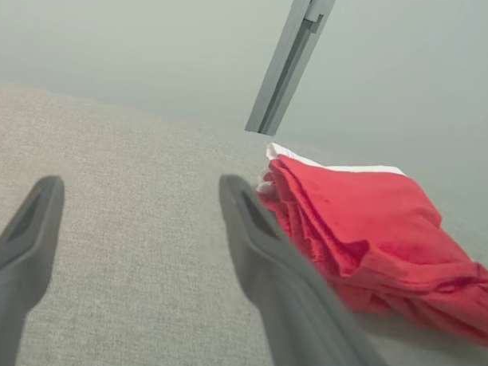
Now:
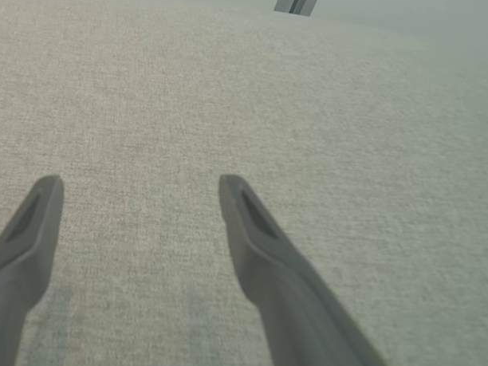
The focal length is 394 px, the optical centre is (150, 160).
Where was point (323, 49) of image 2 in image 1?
[264, 162]
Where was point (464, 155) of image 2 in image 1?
hidden
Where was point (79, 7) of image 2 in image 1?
[87, 122]
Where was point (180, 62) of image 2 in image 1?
[155, 167]
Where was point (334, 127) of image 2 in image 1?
hidden
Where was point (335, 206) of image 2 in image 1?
hidden
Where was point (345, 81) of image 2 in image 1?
hidden
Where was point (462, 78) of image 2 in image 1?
hidden
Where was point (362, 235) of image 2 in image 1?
hidden
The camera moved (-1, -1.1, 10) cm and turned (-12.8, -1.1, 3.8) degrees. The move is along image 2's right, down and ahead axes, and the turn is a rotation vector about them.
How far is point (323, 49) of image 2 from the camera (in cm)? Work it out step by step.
Same point in image 1: (264, 162)
Lens distortion: small
With the camera's turn undone = (264, 162) rotated by (12.8, 1.1, -3.8) degrees = (272, 64)
Shift in x = 272 − 323 = -51 px
Pixels from centre = 272 − 150 = 122 px
Depth = (focal length × move right − pixels from centre × move ahead) / shift = (394 × (-1) − 122 × 10) / (-51) = (-394 − 1220) / (-51) = -1614 / (-51) = 31.6 cm
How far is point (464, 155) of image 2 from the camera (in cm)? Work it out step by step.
Same point in image 1: hidden, so can't triangulate
Estimated depth ≈ 23.2 cm
